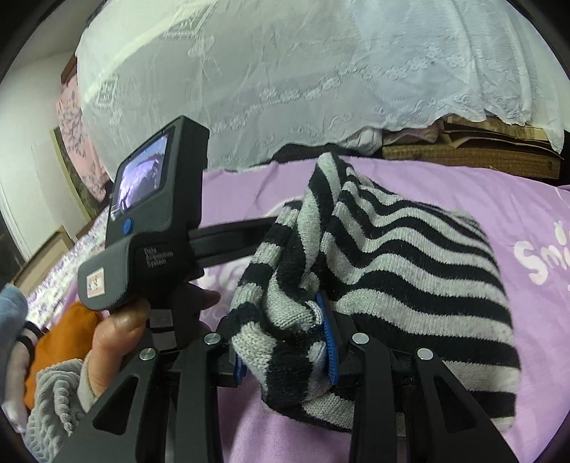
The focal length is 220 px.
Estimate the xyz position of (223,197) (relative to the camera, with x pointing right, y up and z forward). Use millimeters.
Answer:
(-133, 94, 450)

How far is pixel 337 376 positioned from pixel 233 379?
0.036 meters

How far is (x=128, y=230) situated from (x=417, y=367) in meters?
0.149

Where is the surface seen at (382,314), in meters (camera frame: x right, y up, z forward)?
(0.049, -0.037, 0.101)

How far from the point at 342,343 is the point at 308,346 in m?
0.013

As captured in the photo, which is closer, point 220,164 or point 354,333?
point 354,333

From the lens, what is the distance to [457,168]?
0.299 metres

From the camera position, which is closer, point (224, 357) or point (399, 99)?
point (224, 357)

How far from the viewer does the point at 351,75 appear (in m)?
0.395

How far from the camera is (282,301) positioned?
8.7 cm

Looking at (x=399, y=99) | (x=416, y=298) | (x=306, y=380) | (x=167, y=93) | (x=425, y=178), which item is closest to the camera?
(x=306, y=380)

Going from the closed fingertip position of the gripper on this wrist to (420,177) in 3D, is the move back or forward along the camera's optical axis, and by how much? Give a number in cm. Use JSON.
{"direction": "forward", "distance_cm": 17.4}

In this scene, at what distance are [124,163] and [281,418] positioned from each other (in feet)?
0.739

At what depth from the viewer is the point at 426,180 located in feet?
0.961

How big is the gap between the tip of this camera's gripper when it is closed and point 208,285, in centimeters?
18.2

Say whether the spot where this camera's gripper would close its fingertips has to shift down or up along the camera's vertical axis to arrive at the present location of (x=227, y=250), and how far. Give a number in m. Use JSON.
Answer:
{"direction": "up", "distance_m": 0.033}

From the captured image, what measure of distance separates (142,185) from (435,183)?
1.227ft

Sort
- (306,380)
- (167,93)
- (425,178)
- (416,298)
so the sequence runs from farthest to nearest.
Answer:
(167,93) > (425,178) > (416,298) > (306,380)

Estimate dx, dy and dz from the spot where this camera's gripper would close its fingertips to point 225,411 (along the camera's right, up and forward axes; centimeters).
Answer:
(-5.3, -10.8, 1.1)

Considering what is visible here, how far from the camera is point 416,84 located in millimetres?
338

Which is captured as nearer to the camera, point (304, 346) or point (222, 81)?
point (304, 346)

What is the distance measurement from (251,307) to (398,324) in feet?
0.253

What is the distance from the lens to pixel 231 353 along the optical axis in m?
0.074

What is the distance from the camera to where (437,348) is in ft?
0.291

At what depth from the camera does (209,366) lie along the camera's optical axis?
0.064 m

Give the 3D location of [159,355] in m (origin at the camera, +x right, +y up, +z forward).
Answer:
(-0.047, -0.042, 0.063)

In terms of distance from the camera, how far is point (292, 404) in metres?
0.075
